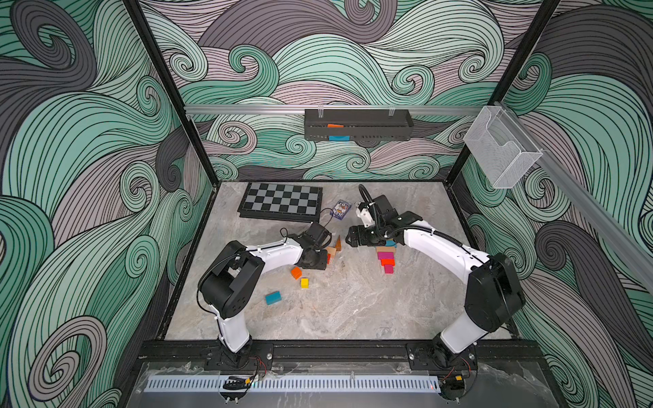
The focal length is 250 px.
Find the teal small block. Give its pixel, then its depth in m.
(274, 297), 0.868 m
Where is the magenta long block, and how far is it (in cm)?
(380, 255), 96.3 cm
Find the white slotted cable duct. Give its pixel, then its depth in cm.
(405, 384), 71.3 cm
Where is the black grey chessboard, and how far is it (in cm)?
(262, 200), 110.2 cm
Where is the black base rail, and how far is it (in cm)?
(206, 351), 76.2 cm
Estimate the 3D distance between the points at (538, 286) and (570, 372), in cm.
22.5
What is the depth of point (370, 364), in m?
0.737
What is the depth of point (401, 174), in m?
1.249
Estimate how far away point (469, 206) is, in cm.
112.1
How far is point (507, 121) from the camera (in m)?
0.860
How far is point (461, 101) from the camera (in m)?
0.967
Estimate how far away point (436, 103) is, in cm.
96.8
